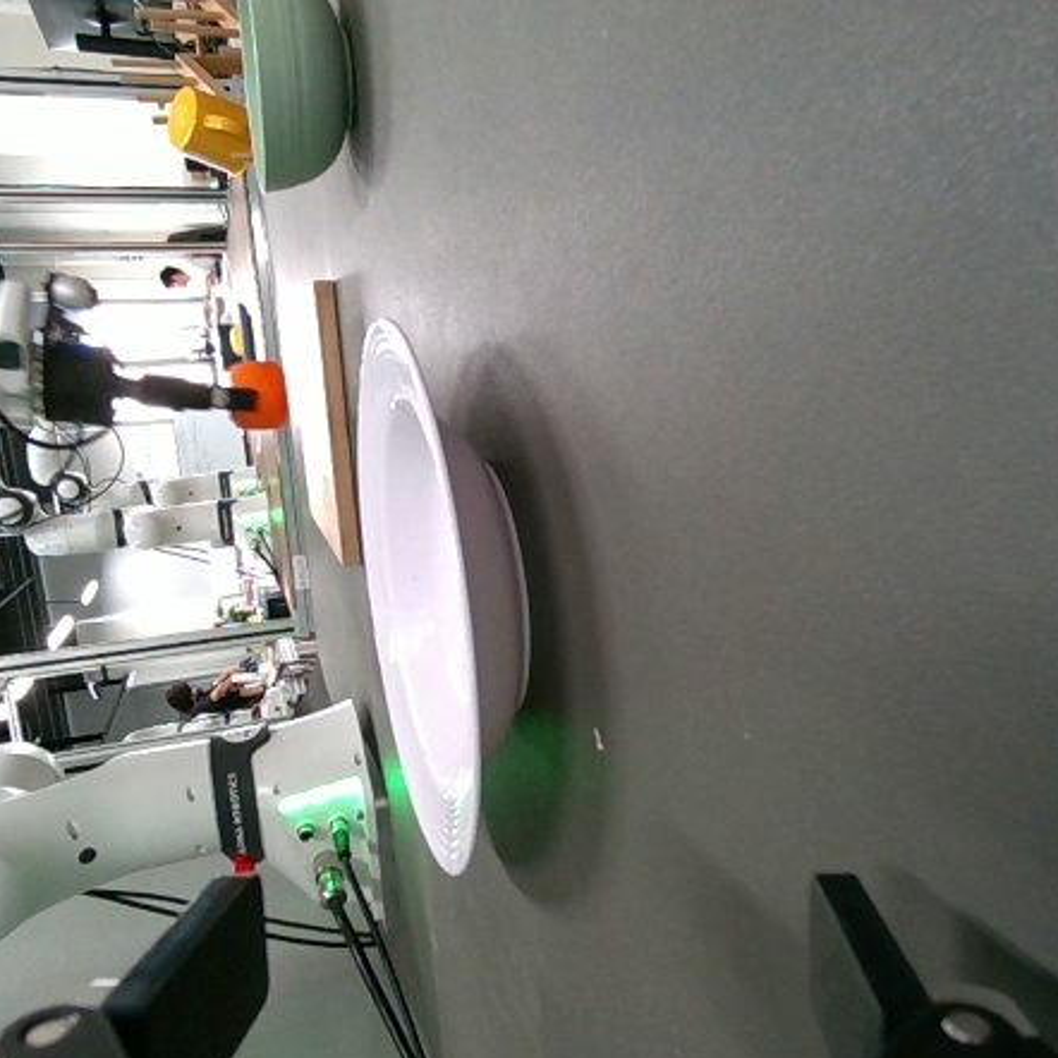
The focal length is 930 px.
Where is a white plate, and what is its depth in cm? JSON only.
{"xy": [441, 633], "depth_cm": 41.2}
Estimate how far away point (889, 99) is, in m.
0.132
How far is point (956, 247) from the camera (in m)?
0.124
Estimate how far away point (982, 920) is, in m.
0.135
